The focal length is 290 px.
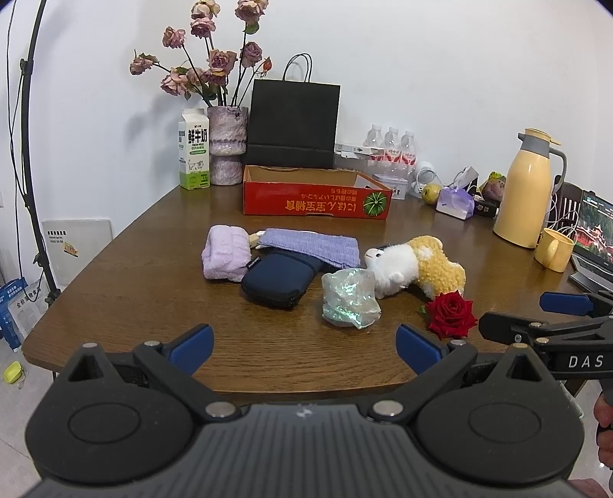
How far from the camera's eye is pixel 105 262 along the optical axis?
0.362m

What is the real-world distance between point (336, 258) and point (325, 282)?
0.332ft

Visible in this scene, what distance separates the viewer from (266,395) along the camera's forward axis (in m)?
0.210

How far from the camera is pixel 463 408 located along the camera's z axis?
54 mm

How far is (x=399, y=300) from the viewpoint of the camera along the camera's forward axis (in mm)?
348

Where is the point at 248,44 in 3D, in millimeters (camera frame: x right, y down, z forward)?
(-147, -548, 585)

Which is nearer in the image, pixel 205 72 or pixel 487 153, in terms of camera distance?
pixel 205 72

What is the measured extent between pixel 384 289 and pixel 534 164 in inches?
23.25

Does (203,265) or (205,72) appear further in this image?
(205,72)

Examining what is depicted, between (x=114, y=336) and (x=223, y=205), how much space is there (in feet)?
1.469

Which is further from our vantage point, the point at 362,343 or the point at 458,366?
the point at 362,343

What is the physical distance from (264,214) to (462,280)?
0.407 metres

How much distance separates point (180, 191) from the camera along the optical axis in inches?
29.08

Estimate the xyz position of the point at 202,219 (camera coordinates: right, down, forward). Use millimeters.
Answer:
(-208, -73, 550)

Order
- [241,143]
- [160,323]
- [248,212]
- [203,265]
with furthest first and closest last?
[241,143], [248,212], [203,265], [160,323]

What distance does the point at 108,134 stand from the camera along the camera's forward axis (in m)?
0.790

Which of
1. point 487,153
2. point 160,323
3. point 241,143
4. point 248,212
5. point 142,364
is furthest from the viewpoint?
point 487,153

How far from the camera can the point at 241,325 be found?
0.283 metres

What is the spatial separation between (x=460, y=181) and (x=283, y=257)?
25.75 inches

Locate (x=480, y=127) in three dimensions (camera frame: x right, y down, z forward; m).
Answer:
(0.692, -0.504, 0.890)

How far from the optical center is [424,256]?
1.112 ft

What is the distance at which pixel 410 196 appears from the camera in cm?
91.9

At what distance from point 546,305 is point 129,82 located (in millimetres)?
1184
